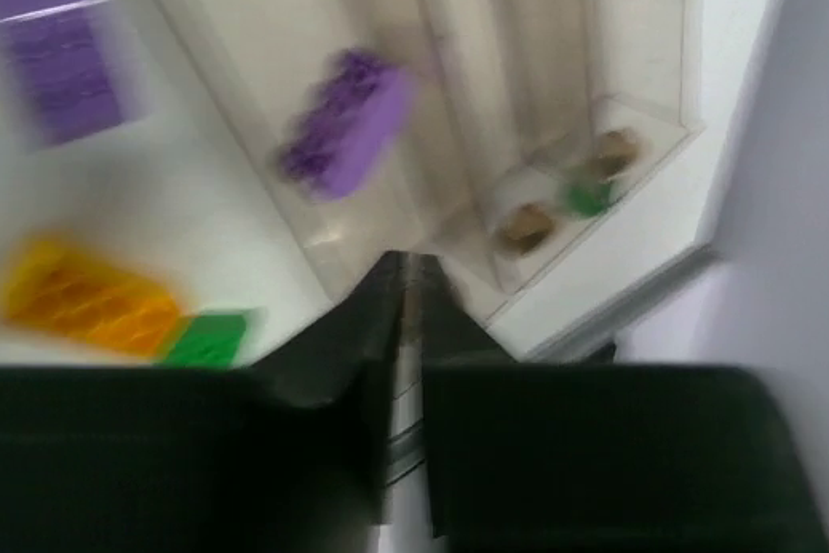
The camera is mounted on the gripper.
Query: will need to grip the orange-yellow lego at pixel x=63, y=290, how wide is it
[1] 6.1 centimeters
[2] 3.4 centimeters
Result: [2] 3.4 centimeters
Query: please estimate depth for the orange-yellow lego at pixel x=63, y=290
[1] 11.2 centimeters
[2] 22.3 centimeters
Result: [2] 22.3 centimeters
